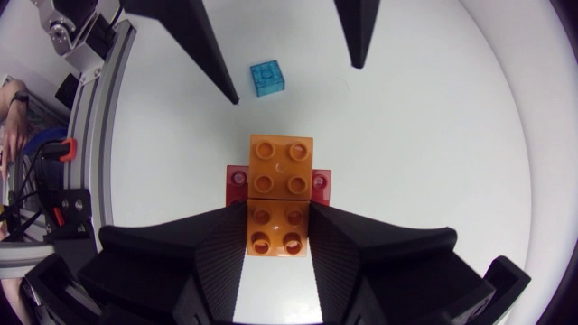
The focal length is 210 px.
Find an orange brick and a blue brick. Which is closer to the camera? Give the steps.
Orange brick: at (277, 218), depth ≈ 10.2 cm
Blue brick: at (267, 79), depth ≈ 20.9 cm
Comparison: 10.2 < 20.9
Closer: orange brick
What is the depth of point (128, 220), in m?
0.191
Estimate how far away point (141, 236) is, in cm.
4.0
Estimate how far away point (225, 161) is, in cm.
20.9
